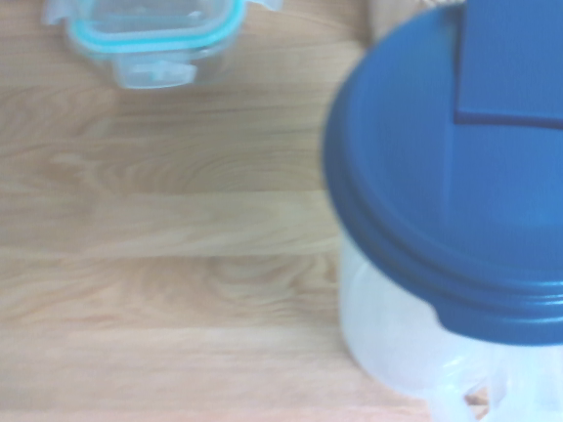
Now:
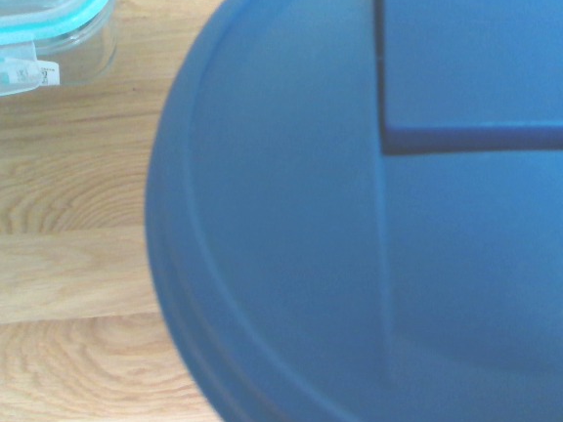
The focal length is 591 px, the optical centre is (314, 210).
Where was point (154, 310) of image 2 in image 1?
[258, 253]
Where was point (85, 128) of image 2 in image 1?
[207, 117]
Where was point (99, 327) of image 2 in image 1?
[216, 264]
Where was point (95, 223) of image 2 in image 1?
[214, 188]
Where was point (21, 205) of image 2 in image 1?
[160, 172]
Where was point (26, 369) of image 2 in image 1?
[162, 291]
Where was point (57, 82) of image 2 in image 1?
[192, 81]
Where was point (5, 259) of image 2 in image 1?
[148, 210]
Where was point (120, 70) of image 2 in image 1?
[234, 75]
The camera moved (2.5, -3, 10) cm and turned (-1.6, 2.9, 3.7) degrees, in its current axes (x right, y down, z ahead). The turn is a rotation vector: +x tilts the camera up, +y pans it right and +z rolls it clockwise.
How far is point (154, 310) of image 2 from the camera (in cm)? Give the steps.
In image 1: (258, 253)
Lens distortion: small
Without the rotation = (258, 253) rotated by (1.6, -2.9, -3.7) degrees = (230, 241)
Parallax in x = 230 - 154 = 76 px
Pixels from centre = 230 - 314 = -84 px
Depth = (focal length × move right - pixels from centre × move ahead) / parallax = (591 × 2.5 - (-84) × 10) / 76 = (1477.5 - (-840)) / 76 = 2317.5 / 76 = 30.5 cm
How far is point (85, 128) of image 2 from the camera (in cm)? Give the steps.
In image 1: (207, 117)
Lens distortion: small
Without the rotation = (207, 117) rotated by (1.6, -2.9, -3.7) degrees = (169, 107)
Parallax in x = 169 - 85 = 84 px
Pixels from centre = 169 - 314 = -145 px
Depth = (focal length × move right - pixels from centre × move ahead) / parallax = (591 × 2.5 - (-145) × 10) / 84 = (1477.5 - (-1450)) / 84 = 2927.5 / 84 = 34.9 cm
